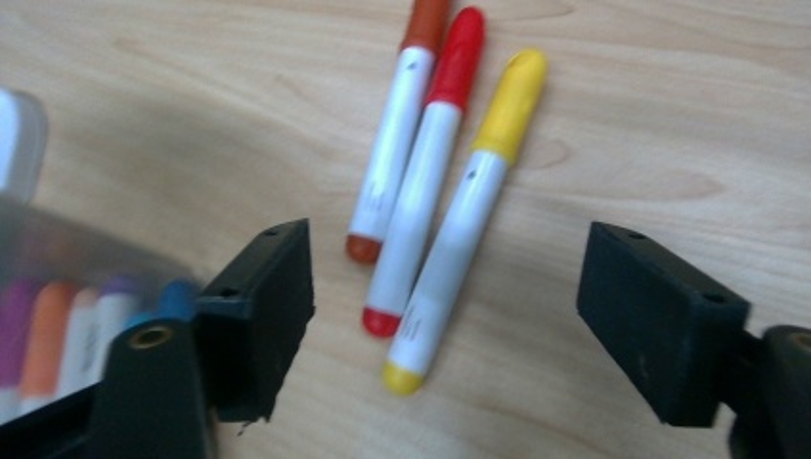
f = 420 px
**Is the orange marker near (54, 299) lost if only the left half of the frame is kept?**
no

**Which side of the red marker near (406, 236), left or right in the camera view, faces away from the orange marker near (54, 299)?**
right

